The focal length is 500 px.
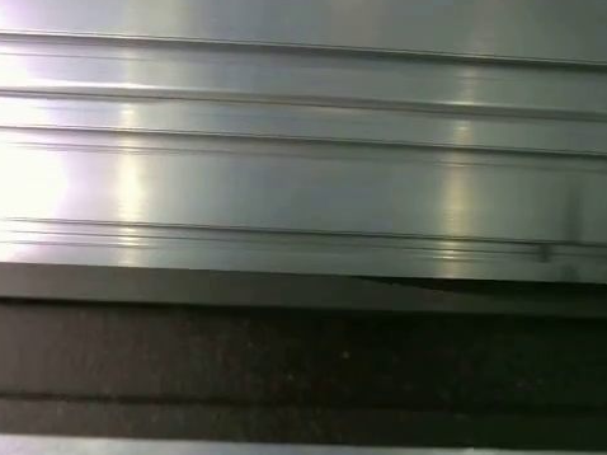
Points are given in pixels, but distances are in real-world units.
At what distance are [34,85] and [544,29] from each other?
0.735 feet

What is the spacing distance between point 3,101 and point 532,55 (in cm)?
23.2

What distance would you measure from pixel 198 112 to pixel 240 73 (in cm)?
2.5

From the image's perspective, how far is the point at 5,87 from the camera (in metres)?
0.211

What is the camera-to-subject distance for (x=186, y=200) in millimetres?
215

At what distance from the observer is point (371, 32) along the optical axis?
0.226 metres

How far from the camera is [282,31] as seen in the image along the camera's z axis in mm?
223

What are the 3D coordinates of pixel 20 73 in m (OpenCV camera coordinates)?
(-0.122, -0.067, 0.212)

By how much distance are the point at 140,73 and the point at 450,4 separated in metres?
0.139

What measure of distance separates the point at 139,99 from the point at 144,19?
0.112 ft

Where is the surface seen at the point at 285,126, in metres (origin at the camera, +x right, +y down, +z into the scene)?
(-0.008, -0.044, 0.221)

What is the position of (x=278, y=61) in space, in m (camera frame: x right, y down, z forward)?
(-0.011, -0.072, 0.224)

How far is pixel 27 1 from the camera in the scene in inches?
8.32

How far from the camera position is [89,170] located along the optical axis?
0.213m

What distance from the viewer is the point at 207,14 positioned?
220 millimetres

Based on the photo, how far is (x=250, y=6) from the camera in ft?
0.728

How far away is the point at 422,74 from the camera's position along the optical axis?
0.228 m
